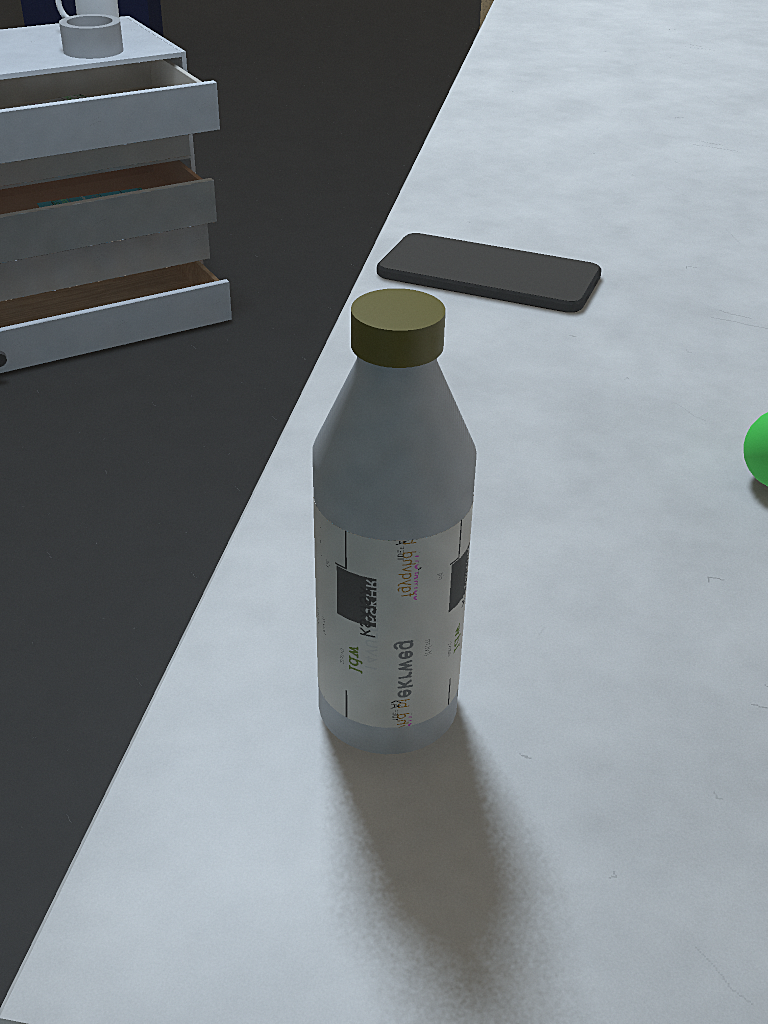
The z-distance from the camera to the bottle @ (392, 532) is 14.7 in.
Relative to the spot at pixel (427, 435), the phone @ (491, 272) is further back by 16.4 in.
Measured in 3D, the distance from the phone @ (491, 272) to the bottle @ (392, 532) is 17.6 in.
